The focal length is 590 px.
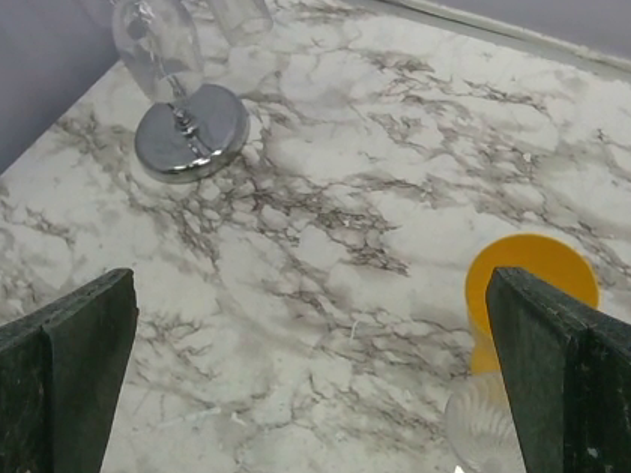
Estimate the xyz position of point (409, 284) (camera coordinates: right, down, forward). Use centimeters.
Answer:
(9.1, 4.6, 57.5)

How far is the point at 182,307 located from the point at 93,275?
12.3 centimetres

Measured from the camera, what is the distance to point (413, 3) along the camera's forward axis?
77.7cm

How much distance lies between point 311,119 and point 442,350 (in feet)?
1.07

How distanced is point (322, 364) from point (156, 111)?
393 millimetres

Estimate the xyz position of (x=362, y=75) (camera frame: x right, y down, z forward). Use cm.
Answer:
(6.0, -20.2, 73.1)

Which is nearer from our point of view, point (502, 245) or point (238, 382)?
point (502, 245)

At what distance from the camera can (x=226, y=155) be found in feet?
2.30

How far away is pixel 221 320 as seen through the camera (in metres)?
0.60

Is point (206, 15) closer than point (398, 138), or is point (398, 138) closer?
point (398, 138)

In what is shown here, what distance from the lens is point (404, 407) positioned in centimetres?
51.9

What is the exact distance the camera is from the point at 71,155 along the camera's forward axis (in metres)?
0.78

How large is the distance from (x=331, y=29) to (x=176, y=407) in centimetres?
51.7

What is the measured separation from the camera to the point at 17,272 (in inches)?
27.49

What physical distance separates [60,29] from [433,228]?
0.59m

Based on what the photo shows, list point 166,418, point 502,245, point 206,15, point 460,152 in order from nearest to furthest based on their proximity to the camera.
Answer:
point 502,245 < point 166,418 < point 460,152 < point 206,15

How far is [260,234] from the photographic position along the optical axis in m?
0.65

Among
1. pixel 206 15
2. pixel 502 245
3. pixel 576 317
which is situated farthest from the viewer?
pixel 206 15

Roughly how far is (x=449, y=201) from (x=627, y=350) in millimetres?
534

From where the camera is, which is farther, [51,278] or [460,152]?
[51,278]

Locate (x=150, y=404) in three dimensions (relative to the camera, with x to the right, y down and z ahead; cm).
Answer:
(-15.6, 15.9, 57.7)

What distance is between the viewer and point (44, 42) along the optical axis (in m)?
0.81

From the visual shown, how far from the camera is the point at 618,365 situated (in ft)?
0.27
